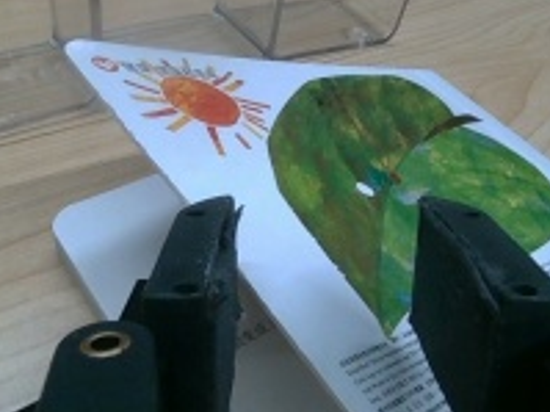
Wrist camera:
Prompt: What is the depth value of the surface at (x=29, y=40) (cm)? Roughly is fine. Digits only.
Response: 26

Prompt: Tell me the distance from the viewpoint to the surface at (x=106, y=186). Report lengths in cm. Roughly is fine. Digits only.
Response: 21

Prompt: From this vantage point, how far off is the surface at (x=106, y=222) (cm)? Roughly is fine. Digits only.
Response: 19

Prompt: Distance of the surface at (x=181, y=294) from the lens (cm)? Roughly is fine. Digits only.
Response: 7

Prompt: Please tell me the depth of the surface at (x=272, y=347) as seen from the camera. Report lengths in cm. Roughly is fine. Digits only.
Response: 18

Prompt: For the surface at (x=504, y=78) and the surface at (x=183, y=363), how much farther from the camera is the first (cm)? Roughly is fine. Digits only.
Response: 24

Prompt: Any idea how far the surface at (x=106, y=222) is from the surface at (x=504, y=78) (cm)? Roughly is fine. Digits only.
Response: 22

